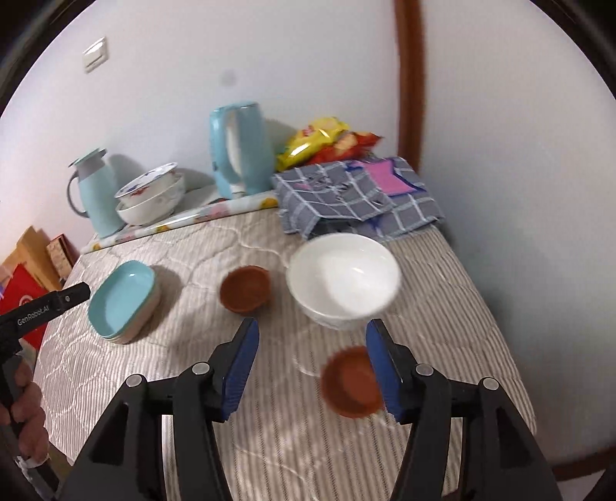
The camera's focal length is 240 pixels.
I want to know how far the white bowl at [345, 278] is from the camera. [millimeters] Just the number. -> 297
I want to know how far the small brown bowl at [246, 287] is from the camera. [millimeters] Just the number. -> 315
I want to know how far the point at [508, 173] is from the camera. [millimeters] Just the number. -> 281
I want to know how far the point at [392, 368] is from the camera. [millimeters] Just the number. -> 71
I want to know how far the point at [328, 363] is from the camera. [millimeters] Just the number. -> 214
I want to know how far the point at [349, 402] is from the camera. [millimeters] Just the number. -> 199
